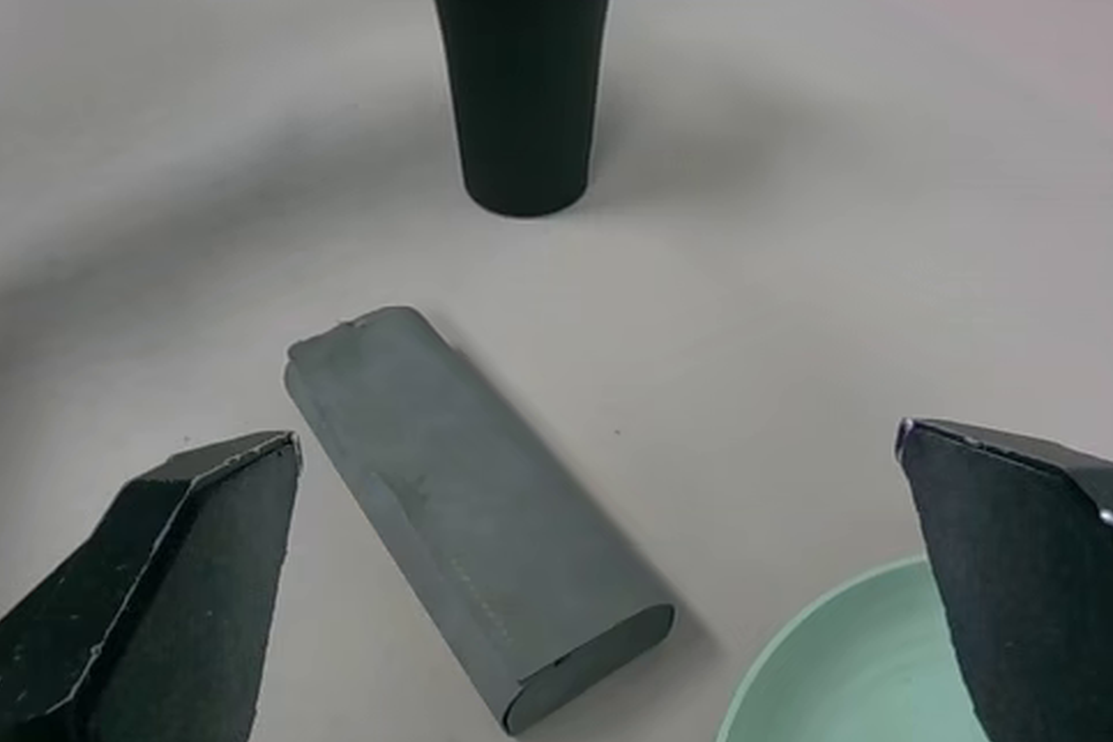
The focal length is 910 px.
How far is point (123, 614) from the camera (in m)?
0.07
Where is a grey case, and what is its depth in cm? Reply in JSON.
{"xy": [540, 597], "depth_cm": 24.5}
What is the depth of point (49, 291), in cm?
38.0
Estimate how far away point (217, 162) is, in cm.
43.9
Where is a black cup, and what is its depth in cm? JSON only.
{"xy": [531, 125], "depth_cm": 37.2}
